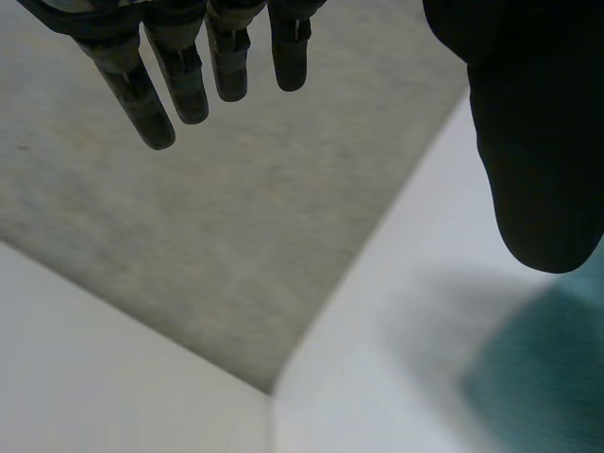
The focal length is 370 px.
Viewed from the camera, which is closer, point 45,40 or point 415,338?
point 415,338

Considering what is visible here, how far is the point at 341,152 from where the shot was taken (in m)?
0.531

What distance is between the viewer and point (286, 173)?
52.7 centimetres

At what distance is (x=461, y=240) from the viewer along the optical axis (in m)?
0.327

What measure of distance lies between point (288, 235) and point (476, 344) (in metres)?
0.335

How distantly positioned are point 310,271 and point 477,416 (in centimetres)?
35.5

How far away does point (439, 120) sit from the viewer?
1.768 ft

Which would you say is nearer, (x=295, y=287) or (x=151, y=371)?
(x=151, y=371)

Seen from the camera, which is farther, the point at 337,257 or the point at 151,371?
the point at 337,257

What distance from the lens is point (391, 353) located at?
0.322 meters

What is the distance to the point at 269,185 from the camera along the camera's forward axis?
52.7 centimetres

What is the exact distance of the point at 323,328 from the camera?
0.504m

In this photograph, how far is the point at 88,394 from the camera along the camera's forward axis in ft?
1.175

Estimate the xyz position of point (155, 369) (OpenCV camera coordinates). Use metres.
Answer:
(-0.179, 0.170, 0.447)

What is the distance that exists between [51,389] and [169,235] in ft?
0.766

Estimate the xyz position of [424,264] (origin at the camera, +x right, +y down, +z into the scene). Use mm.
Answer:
(118, 34, 361)

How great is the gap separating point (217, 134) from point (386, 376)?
1.234 ft

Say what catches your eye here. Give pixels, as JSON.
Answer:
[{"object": "towel", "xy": [547, 377]}]
